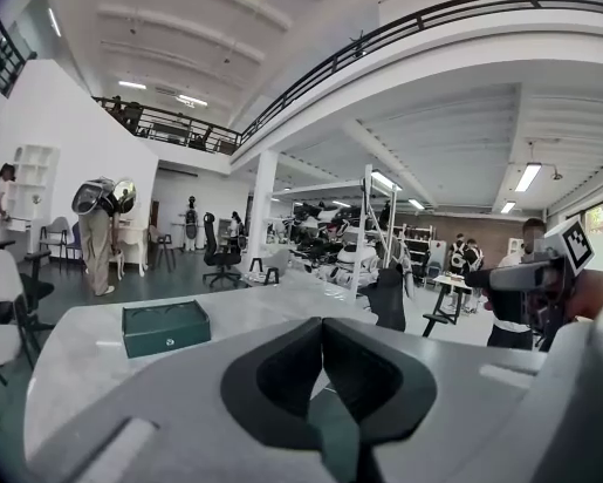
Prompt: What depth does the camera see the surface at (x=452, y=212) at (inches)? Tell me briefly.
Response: The z-distance from the camera to the surface at (x=452, y=212) is 179.9 inches.

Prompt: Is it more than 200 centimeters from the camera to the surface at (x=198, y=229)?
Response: yes

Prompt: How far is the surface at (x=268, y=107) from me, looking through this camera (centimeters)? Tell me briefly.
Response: Measured from the camera, the surface at (x=268, y=107) is 355.1 centimeters away.

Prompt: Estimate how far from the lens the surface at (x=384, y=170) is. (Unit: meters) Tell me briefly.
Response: From the lens, the surface at (x=384, y=170) is about 3.574 meters away.

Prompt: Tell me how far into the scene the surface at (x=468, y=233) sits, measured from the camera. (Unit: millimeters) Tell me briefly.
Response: In this image, the depth of the surface at (x=468, y=233) is roughly 4192 millimeters.

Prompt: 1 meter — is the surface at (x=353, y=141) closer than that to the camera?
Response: no

